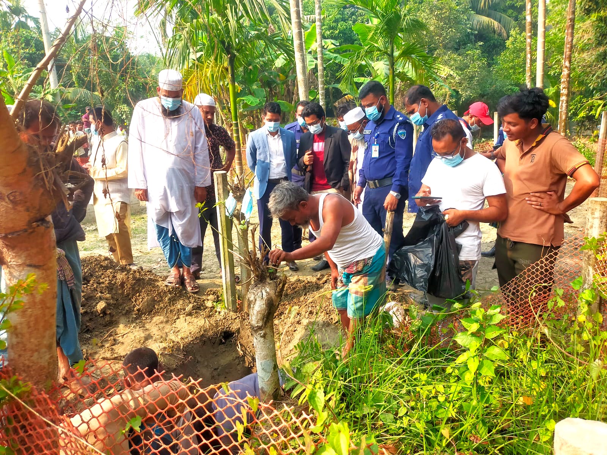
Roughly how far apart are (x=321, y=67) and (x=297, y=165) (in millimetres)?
5748

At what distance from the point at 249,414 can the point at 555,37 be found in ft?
55.4

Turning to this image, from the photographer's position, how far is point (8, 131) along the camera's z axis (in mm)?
1469

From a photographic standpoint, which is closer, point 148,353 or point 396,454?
point 396,454

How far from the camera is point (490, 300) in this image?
3.17m

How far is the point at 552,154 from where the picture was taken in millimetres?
2686

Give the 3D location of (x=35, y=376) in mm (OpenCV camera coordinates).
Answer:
(-1120, 623, 1787)

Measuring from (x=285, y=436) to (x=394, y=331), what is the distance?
119 cm

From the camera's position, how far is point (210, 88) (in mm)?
6773

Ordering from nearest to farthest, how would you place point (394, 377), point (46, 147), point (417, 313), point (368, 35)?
point (46, 147), point (394, 377), point (417, 313), point (368, 35)

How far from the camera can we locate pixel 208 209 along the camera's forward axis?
482 cm

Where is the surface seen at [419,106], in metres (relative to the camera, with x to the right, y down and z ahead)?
(1.14, -1.19, 4.20)

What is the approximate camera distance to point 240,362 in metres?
3.98

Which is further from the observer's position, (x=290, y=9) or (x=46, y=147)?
(x=290, y=9)

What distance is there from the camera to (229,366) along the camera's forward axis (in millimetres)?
3939

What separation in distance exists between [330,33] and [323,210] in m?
24.8

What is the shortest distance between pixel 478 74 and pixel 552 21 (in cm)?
647

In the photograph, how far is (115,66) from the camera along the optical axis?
7.48 feet

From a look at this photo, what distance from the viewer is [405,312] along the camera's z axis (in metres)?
3.22

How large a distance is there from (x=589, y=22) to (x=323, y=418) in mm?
12753

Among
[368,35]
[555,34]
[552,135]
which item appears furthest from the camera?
[555,34]

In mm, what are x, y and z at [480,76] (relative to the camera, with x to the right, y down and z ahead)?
(8340, -7124, 20125)
